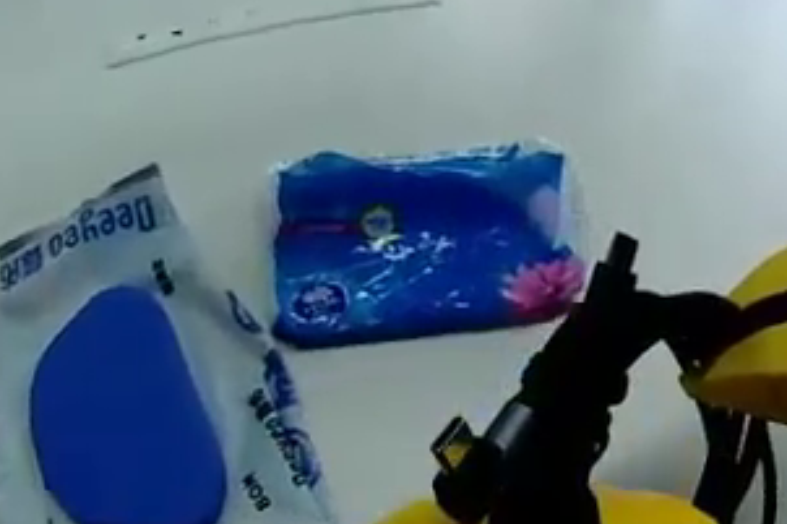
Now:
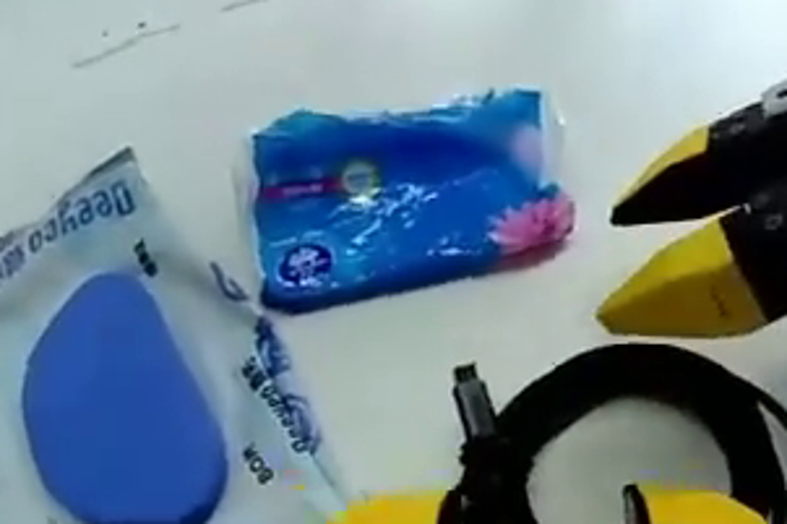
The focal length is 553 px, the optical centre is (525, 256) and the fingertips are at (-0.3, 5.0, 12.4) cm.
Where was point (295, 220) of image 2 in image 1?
[313, 257]
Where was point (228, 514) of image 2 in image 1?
out of view
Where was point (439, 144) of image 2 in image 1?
[459, 196]
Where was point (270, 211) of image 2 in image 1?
[289, 246]
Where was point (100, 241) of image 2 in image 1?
[119, 253]
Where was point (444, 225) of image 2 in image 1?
[457, 278]
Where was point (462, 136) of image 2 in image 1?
[483, 190]
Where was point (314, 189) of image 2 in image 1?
[333, 228]
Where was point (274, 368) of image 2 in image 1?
[281, 401]
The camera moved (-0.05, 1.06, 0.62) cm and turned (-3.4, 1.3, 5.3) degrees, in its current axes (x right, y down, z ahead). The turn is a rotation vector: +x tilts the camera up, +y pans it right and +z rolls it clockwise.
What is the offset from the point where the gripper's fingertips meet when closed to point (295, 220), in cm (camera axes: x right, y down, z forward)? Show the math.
In image 1: (313, 257)
Lens distortion: too large to triangulate
Depth ≈ 20.8 cm
Right of the camera ≈ -9.2 cm
Down from the camera ≈ -1.5 cm
Offset = (right, down, depth) - fingertips = (-9.2, -1.5, 20.8) - (-0.3, 5.0, 12.4) = (-8.9, -6.5, 8.4) cm
Would the fingertips close on that exact spot? no
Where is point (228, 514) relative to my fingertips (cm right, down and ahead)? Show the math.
In image 1: out of view, so can't triangulate
Depth ≈ 13.7 cm
Right of the camera ≈ -9.1 cm
Down from the camera ≈ 7.8 cm
Offset = (right, down, depth) - fingertips = (-9.1, 7.8, 13.7) - (-0.3, 5.0, 12.4) = (-8.8, 2.8, 1.3) cm
Would the fingertips close on that exact spot? no
